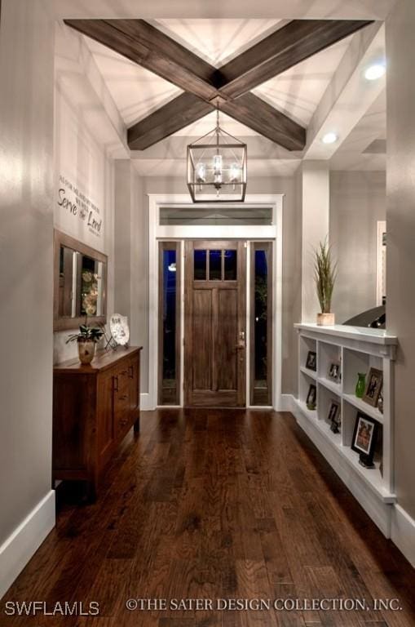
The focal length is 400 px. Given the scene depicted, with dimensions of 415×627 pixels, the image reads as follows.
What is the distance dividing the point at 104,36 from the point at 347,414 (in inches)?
133

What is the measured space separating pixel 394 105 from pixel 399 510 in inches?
90.5

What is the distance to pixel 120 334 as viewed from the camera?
13.4 ft

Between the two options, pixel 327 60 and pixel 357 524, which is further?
pixel 327 60

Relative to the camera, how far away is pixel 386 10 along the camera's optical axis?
7.90 feet

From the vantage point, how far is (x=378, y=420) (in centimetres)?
252

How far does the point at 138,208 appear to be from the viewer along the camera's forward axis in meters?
5.16

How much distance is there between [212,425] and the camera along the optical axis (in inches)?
177

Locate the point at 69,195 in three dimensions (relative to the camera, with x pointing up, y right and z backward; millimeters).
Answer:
(1025, -1199, -3465)

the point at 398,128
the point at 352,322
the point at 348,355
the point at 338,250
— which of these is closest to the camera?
the point at 398,128

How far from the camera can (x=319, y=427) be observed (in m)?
3.67

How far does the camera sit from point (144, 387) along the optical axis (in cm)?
518

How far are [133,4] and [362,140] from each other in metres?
2.79

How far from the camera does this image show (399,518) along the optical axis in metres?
2.16

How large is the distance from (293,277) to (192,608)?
13.3 ft

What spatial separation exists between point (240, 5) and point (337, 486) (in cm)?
327

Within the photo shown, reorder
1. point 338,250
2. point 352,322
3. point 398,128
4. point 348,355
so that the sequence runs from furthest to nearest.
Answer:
point 338,250
point 352,322
point 348,355
point 398,128

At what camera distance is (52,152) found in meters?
2.43

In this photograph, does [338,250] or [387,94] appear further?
[338,250]

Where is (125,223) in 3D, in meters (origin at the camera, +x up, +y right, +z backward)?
(1.10, -1.01, -4.86)

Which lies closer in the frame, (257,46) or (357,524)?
(357,524)

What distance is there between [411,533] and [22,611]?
73.4 inches

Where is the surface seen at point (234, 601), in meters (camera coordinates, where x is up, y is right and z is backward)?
(-1.27, 0.12, -1.76)
